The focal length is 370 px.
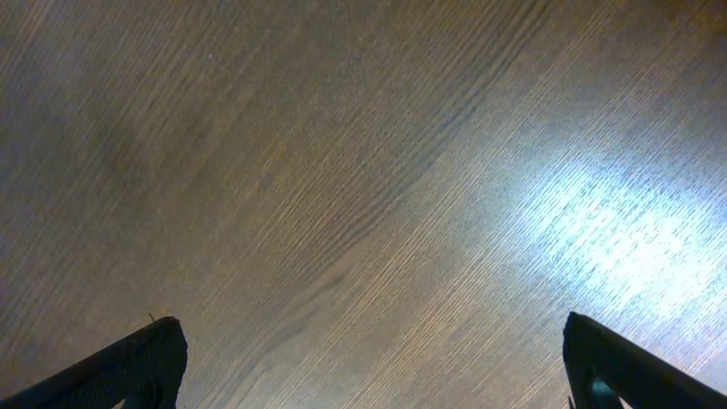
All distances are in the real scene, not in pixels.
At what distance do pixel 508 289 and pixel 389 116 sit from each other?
16.4 cm

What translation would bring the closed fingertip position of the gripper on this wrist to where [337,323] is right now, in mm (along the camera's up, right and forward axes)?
(-60, -17, 196)

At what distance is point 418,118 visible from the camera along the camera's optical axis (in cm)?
26.6

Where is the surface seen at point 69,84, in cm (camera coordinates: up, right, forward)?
(8.4, -20.5, 25.8)

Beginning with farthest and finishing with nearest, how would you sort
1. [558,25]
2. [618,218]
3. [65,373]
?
[618,218]
[558,25]
[65,373]

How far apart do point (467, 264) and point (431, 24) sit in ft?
0.583

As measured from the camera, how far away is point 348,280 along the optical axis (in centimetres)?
28.5

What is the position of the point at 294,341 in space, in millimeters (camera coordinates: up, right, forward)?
(-110, -52, 292)

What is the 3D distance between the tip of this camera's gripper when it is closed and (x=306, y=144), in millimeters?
193

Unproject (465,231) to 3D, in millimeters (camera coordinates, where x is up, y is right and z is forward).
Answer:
(-21, 80, 281)

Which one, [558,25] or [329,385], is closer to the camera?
[558,25]

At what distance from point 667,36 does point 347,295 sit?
0.985 feet

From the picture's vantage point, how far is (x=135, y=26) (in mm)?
253

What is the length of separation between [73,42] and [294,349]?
0.901 feet

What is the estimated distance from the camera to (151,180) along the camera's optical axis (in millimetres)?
270

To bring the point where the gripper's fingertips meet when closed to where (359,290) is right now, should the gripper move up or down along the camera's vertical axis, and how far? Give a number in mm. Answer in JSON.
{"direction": "down", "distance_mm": 33}

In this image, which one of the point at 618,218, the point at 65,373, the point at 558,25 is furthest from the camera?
the point at 618,218

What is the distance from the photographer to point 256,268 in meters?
0.282

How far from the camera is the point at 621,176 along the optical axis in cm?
27.7

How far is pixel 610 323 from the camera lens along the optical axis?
0.297 metres

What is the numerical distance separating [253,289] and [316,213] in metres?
0.078

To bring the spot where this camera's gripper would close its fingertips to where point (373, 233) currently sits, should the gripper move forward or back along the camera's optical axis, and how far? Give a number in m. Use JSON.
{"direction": "forward", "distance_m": 0.184}

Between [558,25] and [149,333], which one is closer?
[149,333]

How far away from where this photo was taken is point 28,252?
276 millimetres

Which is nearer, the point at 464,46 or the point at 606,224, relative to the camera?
the point at 464,46

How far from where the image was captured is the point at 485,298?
29.1cm

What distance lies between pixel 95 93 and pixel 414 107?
0.227m
